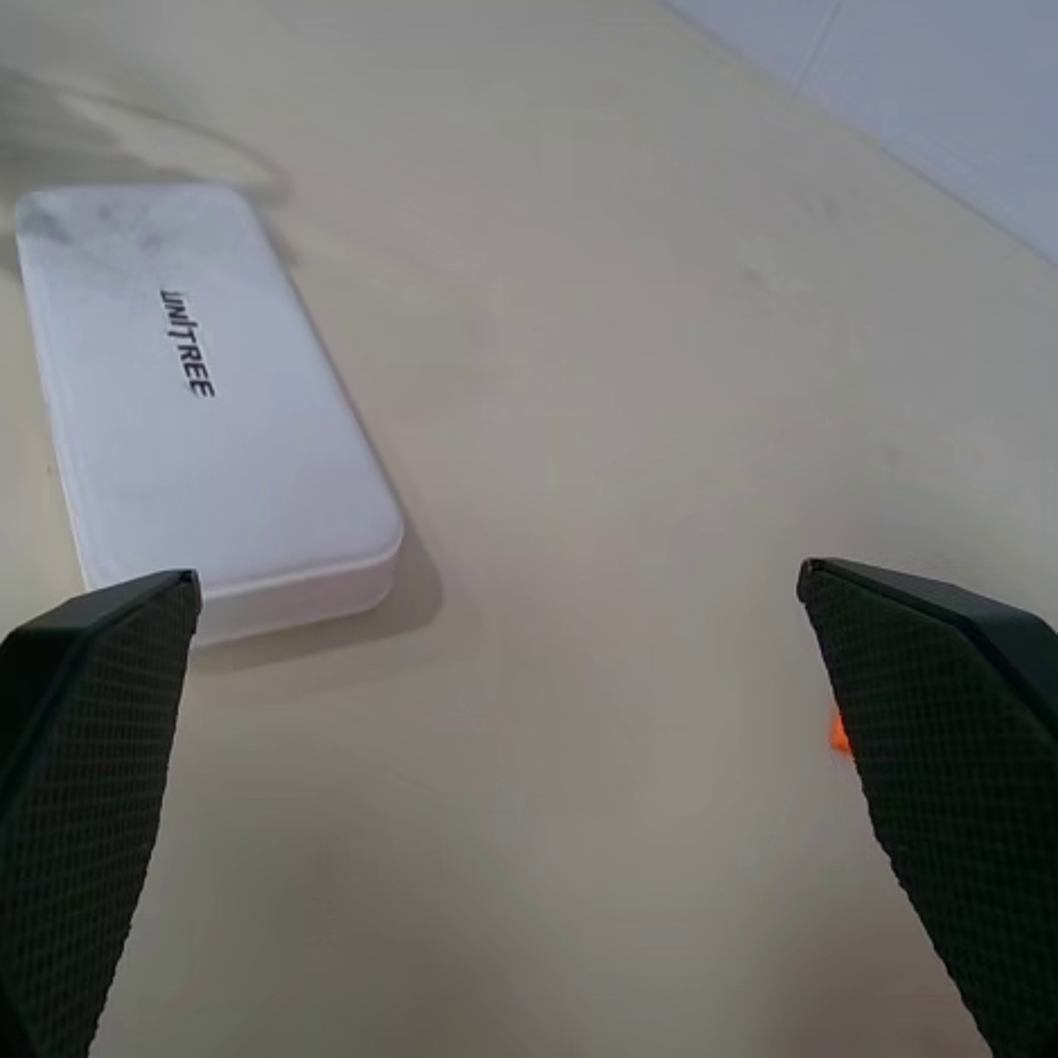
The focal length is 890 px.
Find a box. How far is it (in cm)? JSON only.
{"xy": [206, 404], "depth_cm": 21.9}
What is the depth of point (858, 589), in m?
0.089
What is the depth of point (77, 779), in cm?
6.8
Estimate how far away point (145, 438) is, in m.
0.208
